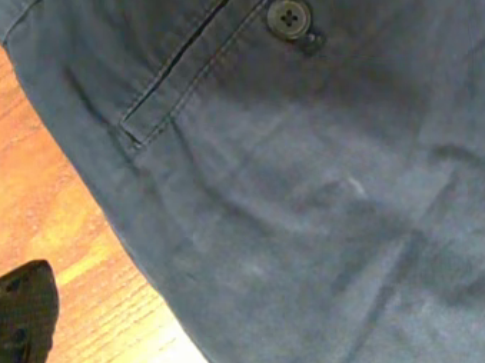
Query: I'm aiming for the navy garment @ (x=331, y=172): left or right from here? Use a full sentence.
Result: Compared with the jaws, the navy garment is off to the right.
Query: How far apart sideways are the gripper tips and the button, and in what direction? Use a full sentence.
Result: For the fingers to line up with the button, the hand should shift 0.3 centimetres right.
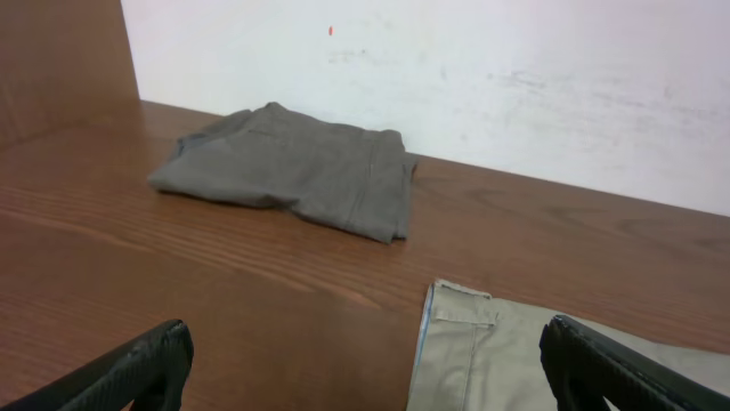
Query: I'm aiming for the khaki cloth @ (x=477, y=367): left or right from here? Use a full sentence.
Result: Compared with the jaws, the khaki cloth @ (x=477, y=367) is off to the right.
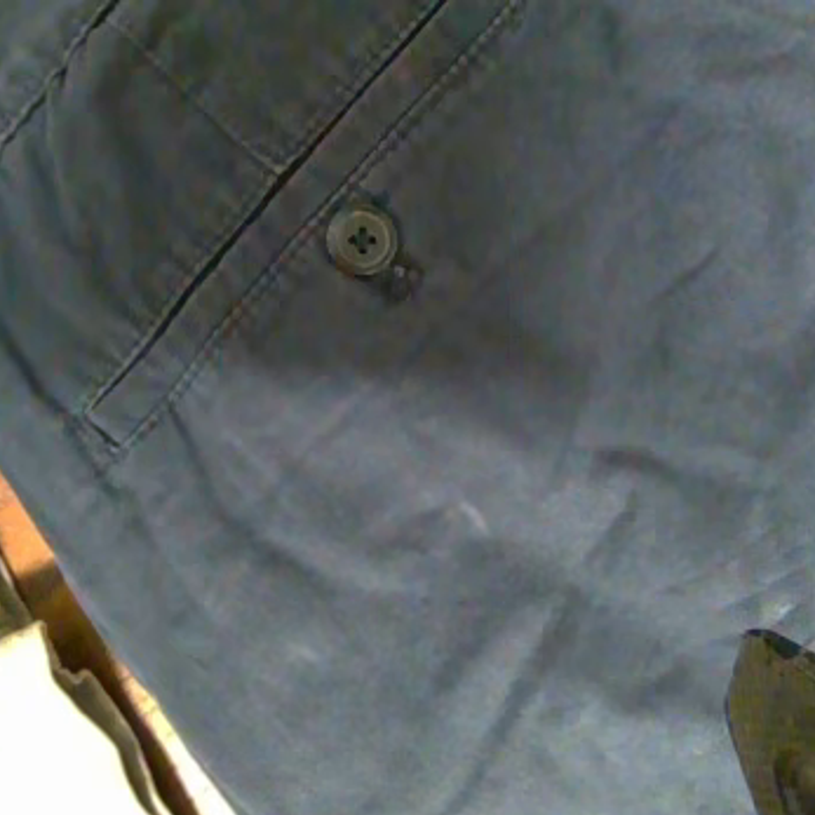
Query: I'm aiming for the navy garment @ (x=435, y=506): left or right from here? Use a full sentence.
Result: Compared with the jaws, the navy garment is off to the right.
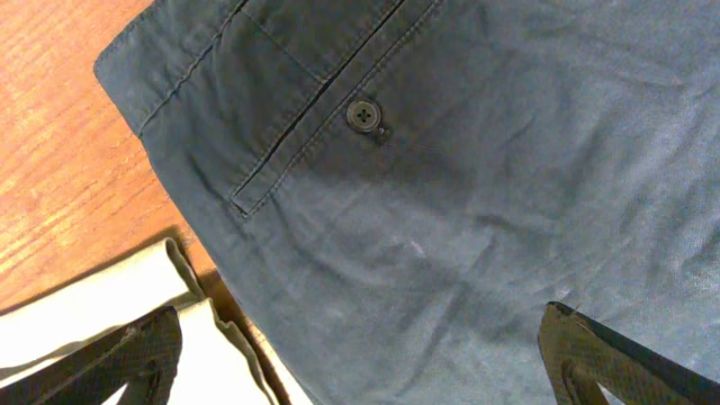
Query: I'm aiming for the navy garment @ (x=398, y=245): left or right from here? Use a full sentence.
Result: Compared with the jaws, the navy garment is off to the right.
